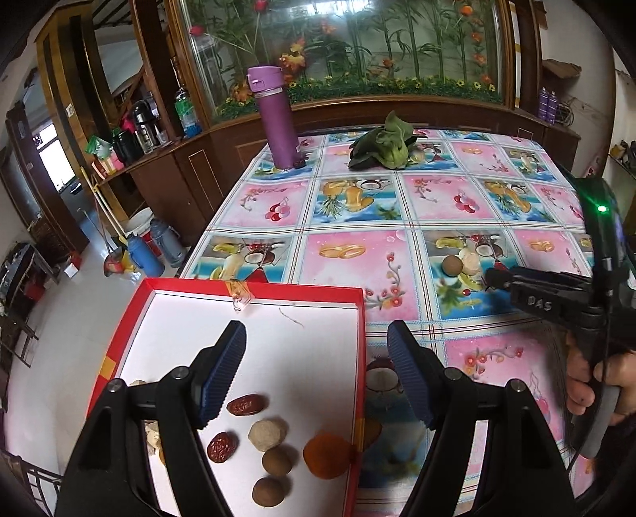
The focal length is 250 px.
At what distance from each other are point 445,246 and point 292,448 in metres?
0.263

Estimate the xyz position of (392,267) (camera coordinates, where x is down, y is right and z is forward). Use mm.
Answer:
(5, 84, 259)

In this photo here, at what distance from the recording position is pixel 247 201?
1.311ft

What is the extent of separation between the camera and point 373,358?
194 millimetres

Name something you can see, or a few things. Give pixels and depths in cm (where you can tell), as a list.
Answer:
- large glass panel [342, 44]
- window [56, 159]
- dark wooden cabinet [223, 159]: 130.3 cm

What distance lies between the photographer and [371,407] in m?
0.165

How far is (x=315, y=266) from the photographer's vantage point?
27.9 cm

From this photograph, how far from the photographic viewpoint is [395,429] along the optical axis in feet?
0.485

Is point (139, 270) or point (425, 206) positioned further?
point (139, 270)

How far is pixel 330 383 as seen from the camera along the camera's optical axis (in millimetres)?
182

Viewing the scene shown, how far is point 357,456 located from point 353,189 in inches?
14.06

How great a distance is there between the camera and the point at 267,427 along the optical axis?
147 millimetres

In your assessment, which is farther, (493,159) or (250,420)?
(493,159)

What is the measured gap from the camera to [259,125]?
3.709 ft

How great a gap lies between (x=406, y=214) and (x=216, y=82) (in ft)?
4.475

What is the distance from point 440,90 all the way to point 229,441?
1518mm

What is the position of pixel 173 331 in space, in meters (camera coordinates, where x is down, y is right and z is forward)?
(0.076, -0.156, 0.229)

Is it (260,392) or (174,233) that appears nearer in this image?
(260,392)
